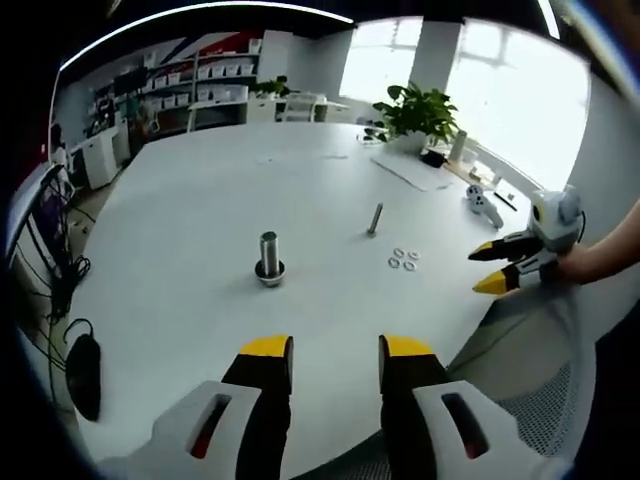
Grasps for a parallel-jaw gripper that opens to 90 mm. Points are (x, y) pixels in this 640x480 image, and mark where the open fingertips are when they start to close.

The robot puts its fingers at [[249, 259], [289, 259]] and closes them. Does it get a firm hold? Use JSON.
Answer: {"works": true}

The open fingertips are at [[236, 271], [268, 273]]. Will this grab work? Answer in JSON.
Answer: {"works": false, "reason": "misses"}

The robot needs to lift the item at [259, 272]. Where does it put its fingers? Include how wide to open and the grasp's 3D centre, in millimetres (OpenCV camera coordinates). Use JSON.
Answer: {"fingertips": [[252, 257], [287, 258]], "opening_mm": 41, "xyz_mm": [-69, 16, 229]}

